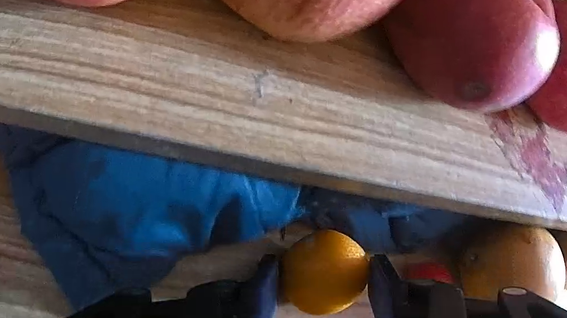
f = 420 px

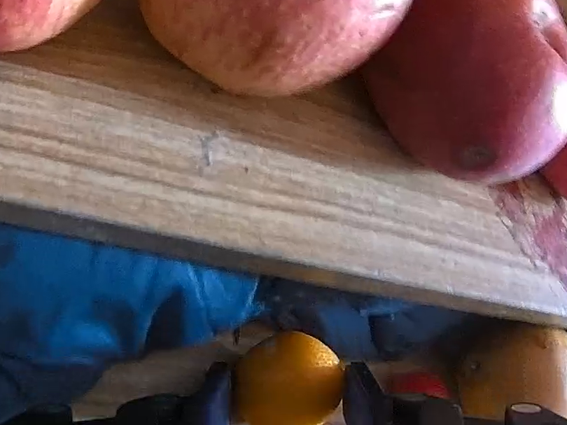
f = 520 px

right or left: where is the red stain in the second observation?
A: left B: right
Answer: B
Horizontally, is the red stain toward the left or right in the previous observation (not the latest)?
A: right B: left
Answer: A
